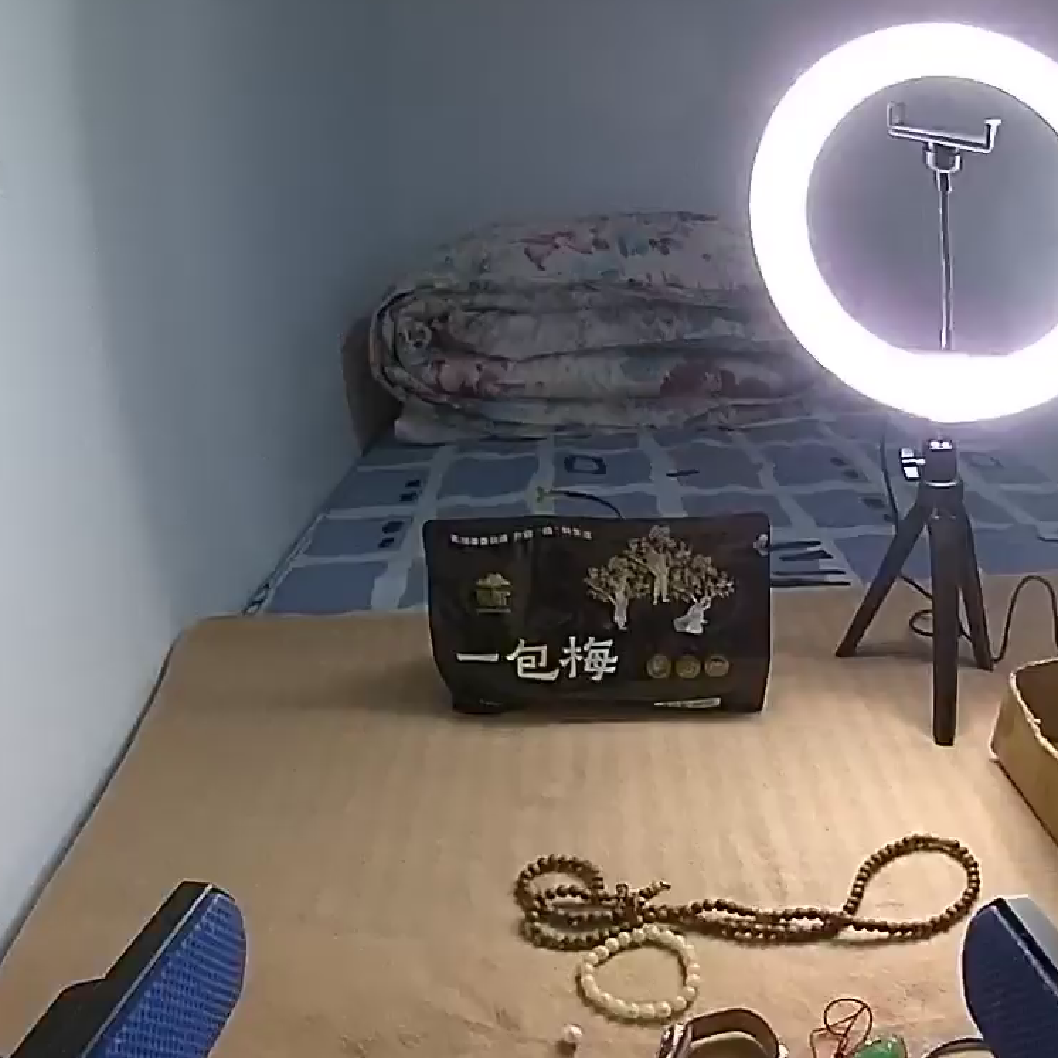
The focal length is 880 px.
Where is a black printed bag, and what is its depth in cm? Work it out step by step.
Position in the image: (540, 608)
Endpoints: (428, 613), (770, 611)
Size in the image = sqrt((770 - 428)^2 + (613 - 611)^2) = 342 px
Physical size ≈ 23.6 cm
Depth = focal length * physical size / size in the image = 880 * 23.6 / 342 = 60.7 cm
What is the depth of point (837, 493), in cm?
105.8
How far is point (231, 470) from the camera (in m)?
0.829
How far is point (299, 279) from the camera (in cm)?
101.0
